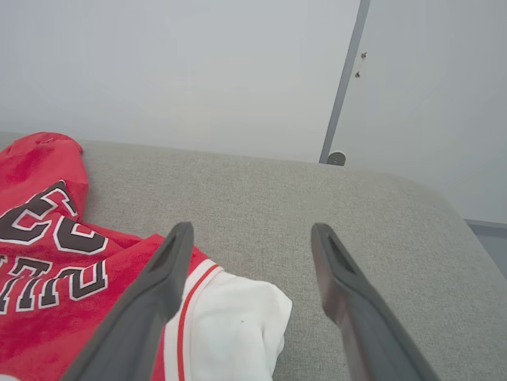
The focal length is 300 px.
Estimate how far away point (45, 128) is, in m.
0.636
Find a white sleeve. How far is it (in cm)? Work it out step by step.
Position in the image: (241, 309)
Endpoints: (190, 331), (282, 347)
Span in pixels = √((282 - 190)² + (347 - 331)²) = 93 px
Real span ≈ 6.4 cm
Depth = focal length · real span / span in pixels = 300 · 6.4 / 93 = 20.6 cm
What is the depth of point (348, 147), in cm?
70.3
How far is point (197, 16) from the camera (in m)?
0.505
